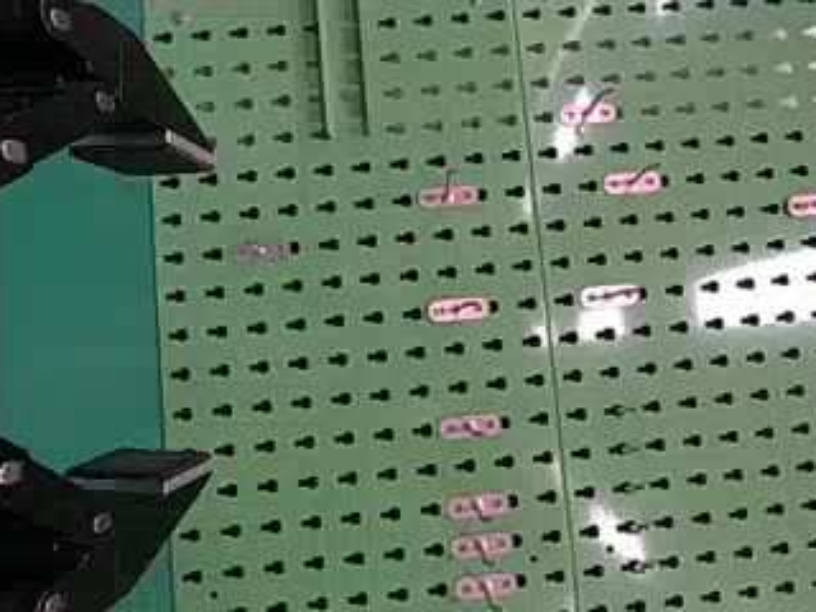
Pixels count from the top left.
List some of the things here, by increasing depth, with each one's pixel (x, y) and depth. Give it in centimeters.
pink pegboard hook: [490, 546]; 77.3 cm
pink pegboard hook: [490, 506]; 77.7 cm
pink pegboard hook: [480, 424]; 78.7 cm
pink pegboard hook: [444, 309]; 80.5 cm
pink pegboard hook: [597, 297]; 81.9 cm
pink pegboard hook: [437, 197]; 82.7 cm
pink pegboard hook: [648, 179]; 84.5 cm
pink pegboard hook: [577, 116]; 85.0 cm

